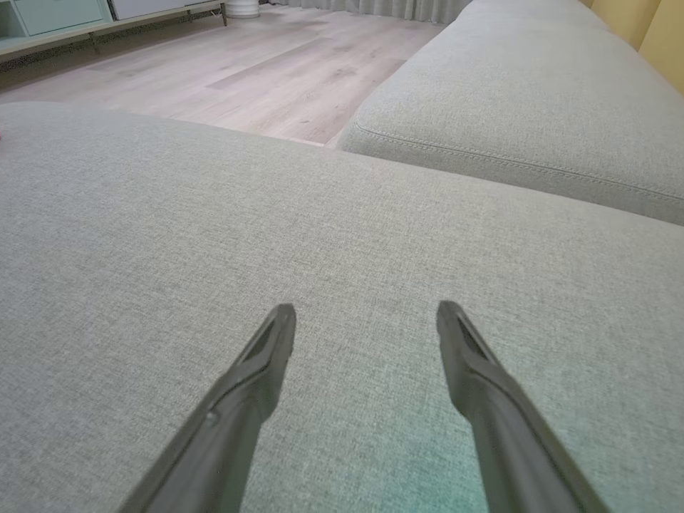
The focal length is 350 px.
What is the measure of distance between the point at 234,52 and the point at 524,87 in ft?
6.709

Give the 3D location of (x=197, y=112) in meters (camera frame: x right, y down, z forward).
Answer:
(-0.552, -0.550, 1.413)

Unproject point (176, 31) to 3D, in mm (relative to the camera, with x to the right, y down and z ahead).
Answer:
(-1120, -1524, 2509)

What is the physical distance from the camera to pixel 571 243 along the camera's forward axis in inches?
8.63

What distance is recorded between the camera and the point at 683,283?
19.3 cm

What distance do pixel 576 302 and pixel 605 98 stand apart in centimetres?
48.4

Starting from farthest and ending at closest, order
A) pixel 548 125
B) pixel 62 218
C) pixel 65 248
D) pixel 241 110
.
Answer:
1. pixel 241 110
2. pixel 548 125
3. pixel 62 218
4. pixel 65 248

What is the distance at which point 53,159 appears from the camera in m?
0.294

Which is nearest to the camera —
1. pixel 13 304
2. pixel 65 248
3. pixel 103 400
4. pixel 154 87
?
pixel 103 400

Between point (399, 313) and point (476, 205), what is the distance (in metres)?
0.129

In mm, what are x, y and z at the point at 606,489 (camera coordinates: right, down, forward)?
(92, 81, 108)

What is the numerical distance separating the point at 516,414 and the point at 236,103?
5.381ft

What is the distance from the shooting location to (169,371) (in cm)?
14.5

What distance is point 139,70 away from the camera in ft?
5.974

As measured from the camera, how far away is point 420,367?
0.480 ft

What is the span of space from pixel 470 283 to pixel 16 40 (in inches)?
88.17

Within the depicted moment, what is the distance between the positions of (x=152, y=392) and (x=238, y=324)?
0.043 metres

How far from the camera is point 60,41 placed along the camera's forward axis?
2.017 meters

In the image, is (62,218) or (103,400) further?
(62,218)

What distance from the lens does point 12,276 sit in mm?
189

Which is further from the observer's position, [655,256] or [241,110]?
[241,110]

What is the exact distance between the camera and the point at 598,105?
474mm

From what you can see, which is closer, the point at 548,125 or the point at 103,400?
the point at 103,400
